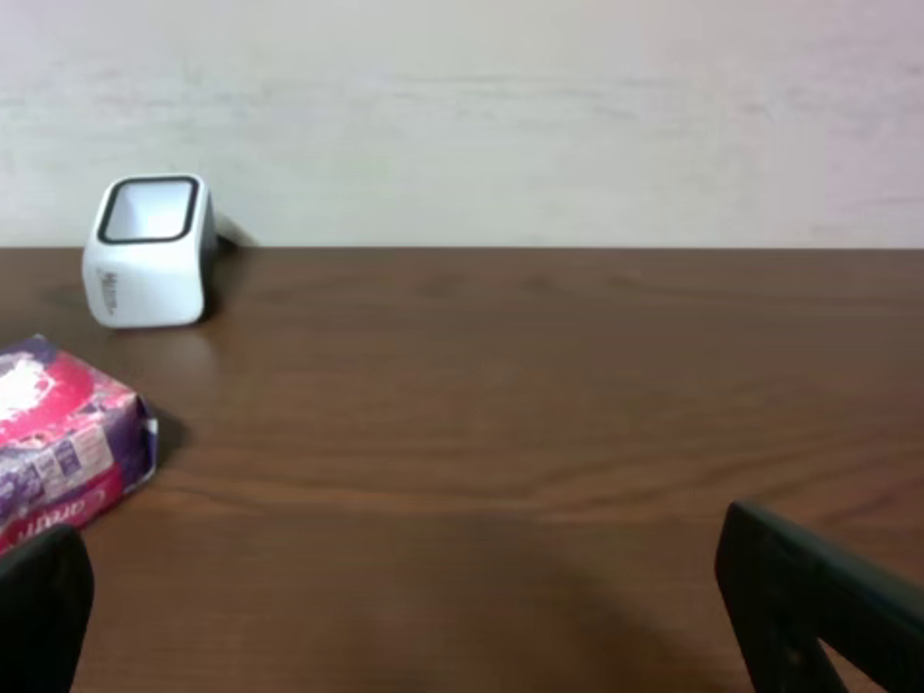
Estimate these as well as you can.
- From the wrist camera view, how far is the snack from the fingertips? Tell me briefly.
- Measured from the fingertips, the snack is 0.254 meters away.
